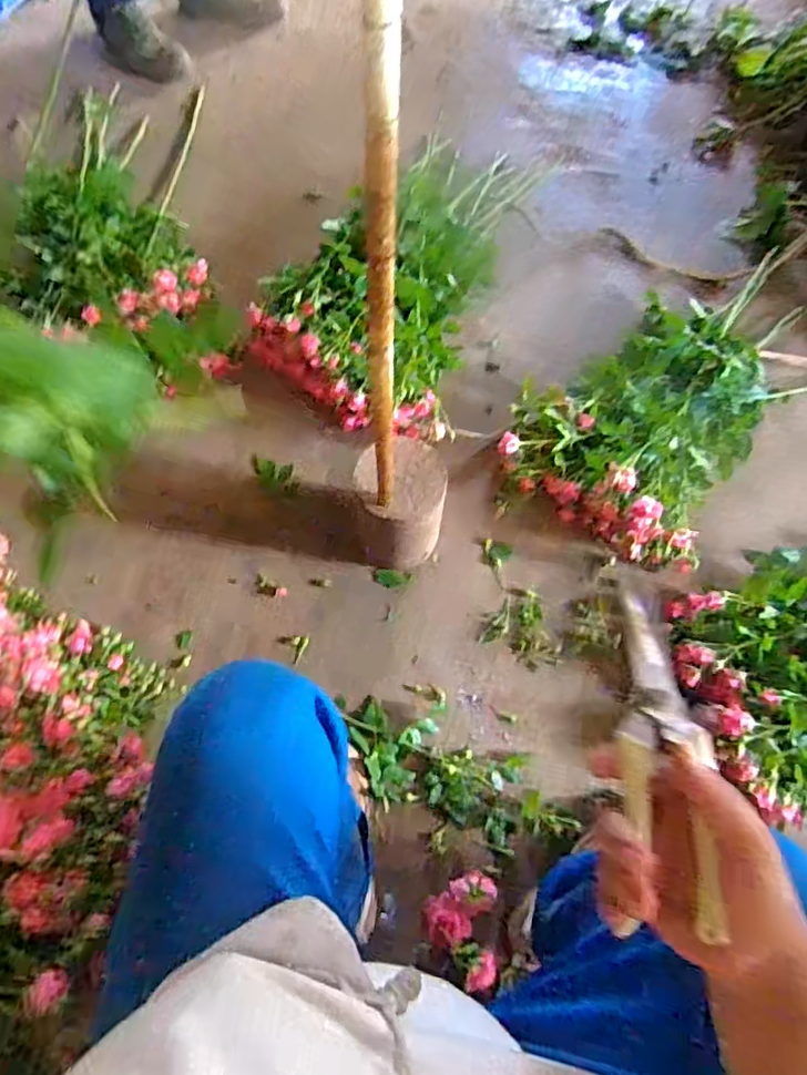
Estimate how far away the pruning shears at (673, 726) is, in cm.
34.6
